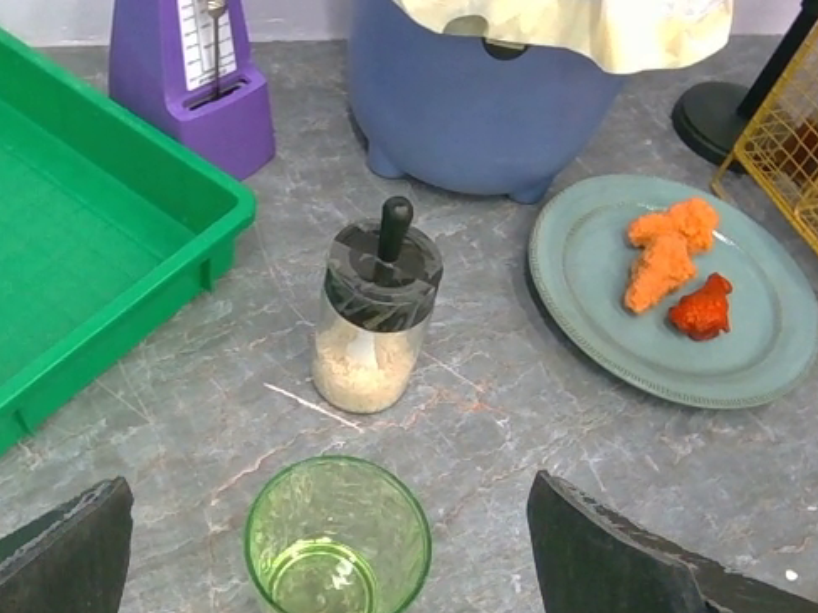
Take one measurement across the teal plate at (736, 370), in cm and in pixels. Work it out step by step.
True size ≈ 21.7 cm
Edges: (538, 218), (810, 364)
Size in the image = sqrt((810 - 538)^2 + (364 - 218)^2) = 309 px
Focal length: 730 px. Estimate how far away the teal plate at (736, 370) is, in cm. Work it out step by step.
Depth = focal length * true size / size in the image = 730 * 21.7 / 309 = 51.3 cm
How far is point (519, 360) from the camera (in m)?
0.498
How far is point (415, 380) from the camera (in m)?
0.479
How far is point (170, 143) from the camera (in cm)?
48.0
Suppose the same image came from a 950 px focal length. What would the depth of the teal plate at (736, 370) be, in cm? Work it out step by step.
Depth = focal length * true size / size in the image = 950 * 21.7 / 309 = 66.7 cm
